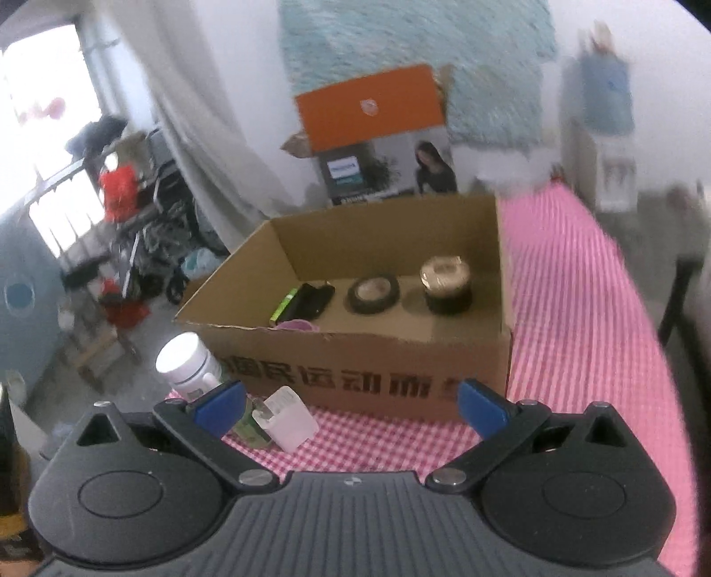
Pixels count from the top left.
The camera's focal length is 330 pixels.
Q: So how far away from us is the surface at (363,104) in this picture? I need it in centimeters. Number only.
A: 86.9
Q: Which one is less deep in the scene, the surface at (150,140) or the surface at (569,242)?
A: surface at (569,242)
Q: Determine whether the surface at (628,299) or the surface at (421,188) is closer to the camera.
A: surface at (628,299)
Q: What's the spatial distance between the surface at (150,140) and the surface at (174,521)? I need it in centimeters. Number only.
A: 233.7
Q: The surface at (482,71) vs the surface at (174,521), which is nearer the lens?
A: surface at (174,521)
